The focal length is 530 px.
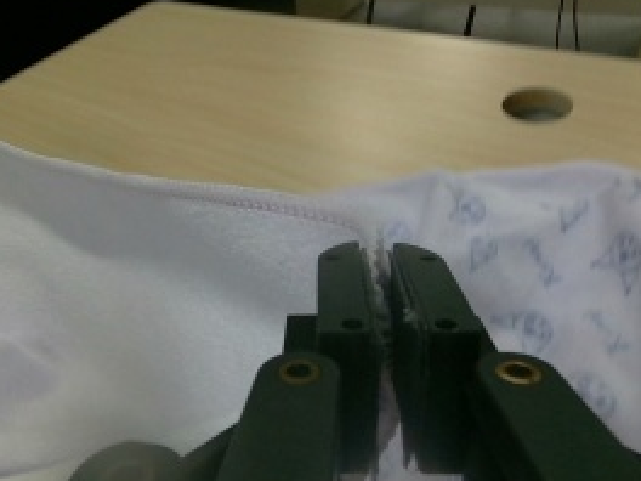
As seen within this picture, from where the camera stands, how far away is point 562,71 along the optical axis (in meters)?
0.413

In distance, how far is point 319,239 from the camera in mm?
153

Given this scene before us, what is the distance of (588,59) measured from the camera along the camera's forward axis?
0.419m

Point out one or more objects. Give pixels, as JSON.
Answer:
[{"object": "cloth", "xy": [180, 280]}]

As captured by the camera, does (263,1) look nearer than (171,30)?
No

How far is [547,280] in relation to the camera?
25.4cm

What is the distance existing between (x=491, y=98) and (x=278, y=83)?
190mm

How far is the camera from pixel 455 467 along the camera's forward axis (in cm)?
7.7

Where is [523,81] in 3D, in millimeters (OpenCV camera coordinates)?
(159, -124, 412)

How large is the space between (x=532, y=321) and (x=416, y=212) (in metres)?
0.096

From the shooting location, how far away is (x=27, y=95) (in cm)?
56.9

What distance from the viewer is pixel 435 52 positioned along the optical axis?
472 millimetres

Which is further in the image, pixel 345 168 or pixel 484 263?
pixel 345 168

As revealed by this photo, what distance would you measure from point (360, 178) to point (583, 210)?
0.143 meters

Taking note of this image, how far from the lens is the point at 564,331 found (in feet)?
0.766

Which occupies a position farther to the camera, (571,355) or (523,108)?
(523,108)

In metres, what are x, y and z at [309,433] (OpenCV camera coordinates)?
(-0.001, 0.021, 0.058)

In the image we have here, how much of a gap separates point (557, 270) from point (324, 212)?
6.15 inches
